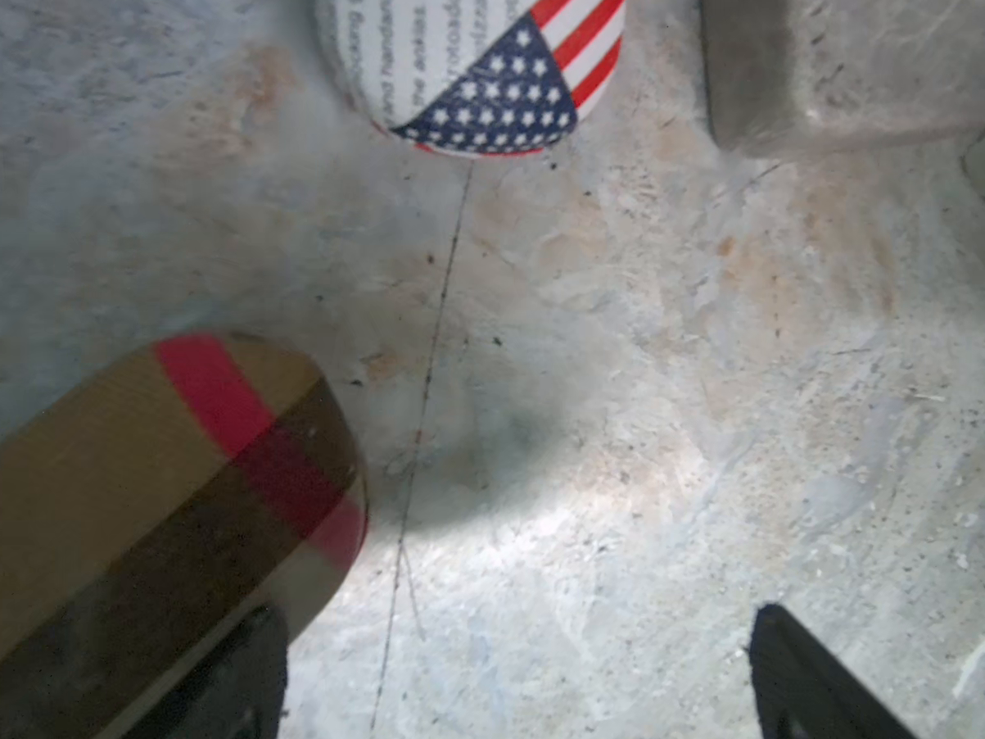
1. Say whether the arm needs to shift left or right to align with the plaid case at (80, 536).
Left.
